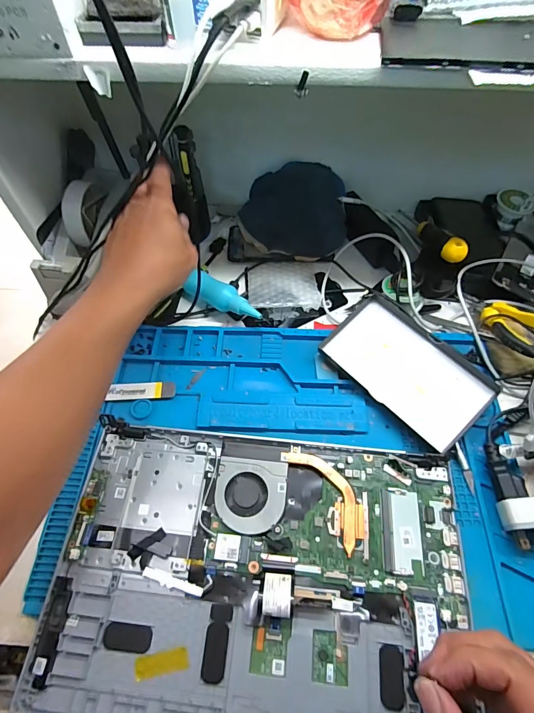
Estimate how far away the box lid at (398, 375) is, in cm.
43.6
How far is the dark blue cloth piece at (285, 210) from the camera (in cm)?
55.6
